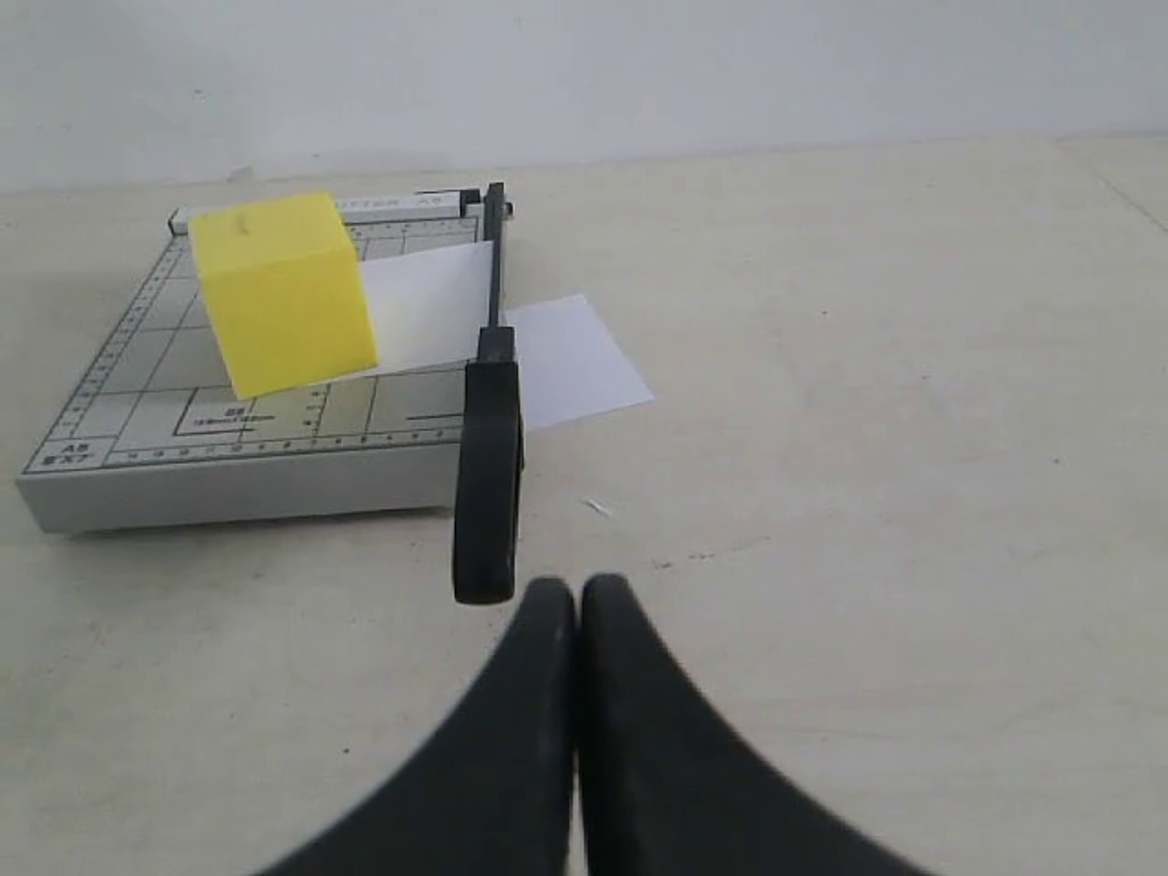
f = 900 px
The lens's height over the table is 26 cm.
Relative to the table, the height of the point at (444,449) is 4 cm.
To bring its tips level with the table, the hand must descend 16 cm.
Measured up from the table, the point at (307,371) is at 4 cm.
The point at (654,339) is 0 cm above the table.
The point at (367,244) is 4 cm above the table.
